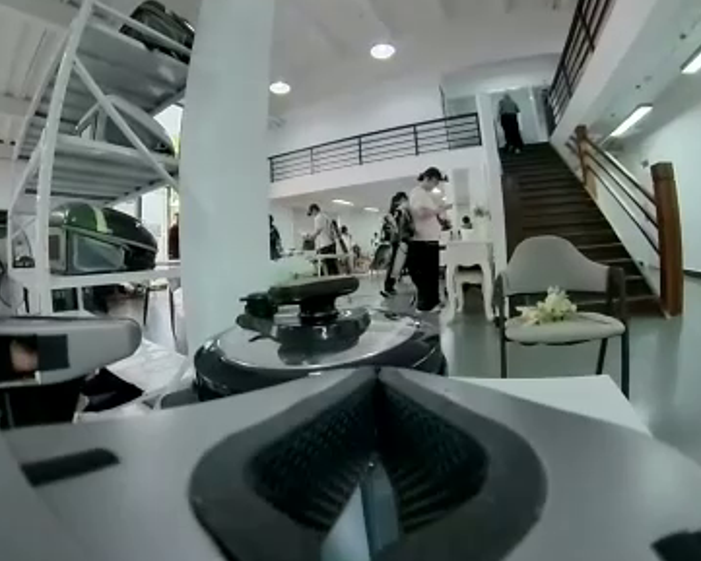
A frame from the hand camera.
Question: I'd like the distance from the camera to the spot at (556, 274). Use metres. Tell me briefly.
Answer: It's roughly 1.114 m from the lens.

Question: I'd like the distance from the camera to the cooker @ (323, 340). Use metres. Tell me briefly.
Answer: It's roughly 0.273 m from the lens.

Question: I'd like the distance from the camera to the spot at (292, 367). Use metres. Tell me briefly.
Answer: It's roughly 0.225 m from the lens.

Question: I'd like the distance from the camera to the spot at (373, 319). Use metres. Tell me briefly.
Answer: It's roughly 0.318 m from the lens.

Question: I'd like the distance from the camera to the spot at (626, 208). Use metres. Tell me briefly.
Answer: It's roughly 2.258 m from the lens.

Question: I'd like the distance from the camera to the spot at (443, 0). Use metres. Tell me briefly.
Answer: It's roughly 4.110 m from the lens.

